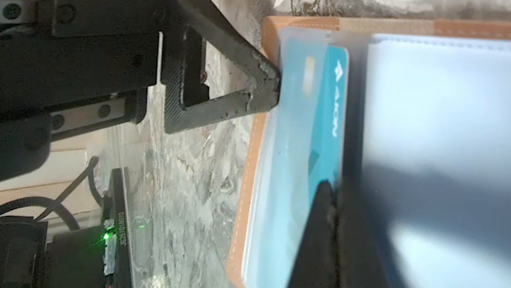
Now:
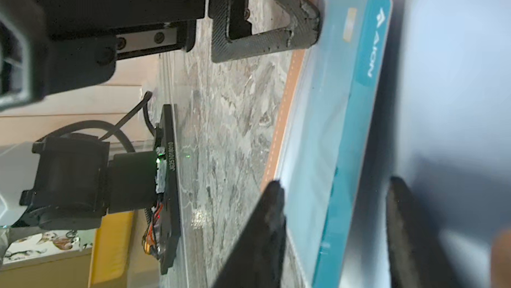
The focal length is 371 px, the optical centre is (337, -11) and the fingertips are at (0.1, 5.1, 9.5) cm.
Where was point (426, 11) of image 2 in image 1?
[390, 71]
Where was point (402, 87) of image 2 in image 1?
[375, 152]
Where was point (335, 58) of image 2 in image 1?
[297, 113]
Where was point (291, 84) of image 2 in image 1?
[254, 147]
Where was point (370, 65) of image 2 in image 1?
[333, 123]
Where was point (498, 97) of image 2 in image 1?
[477, 164]
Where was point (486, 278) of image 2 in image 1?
out of view
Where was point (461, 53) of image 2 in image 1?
[435, 115]
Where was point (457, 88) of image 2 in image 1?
[430, 150]
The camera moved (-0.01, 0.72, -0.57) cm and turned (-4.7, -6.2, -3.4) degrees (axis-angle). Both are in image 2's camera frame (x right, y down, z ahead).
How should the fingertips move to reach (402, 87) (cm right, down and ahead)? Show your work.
Match in image 1: (375, 152)
Lens distortion: small, but non-square pixels can throw off triangulation
Estimated depth ≈ 10.5 cm
Right of the camera ≈ 1.8 cm
Down from the camera ≈ 2.6 cm
Offset = (right, down, depth) - fingertips = (1.8, 2.6, 10.5) - (0.1, 5.1, 9.5) = (1.7, -2.5, 1.0) cm
Between the fingers? no
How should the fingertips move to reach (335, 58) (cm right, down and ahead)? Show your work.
Match in image 1: (297, 113)
Lens distortion: small, but non-square pixels can throw off triangulation
Estimated depth ≈ 13.4 cm
Right of the camera ≈ -0.1 cm
Down from the camera ≈ 2.3 cm
Offset = (right, down, depth) - fingertips = (-0.1, 2.3, 13.4) - (0.1, 5.1, 9.5) = (-0.2, -2.8, 3.9) cm
Between the fingers? no
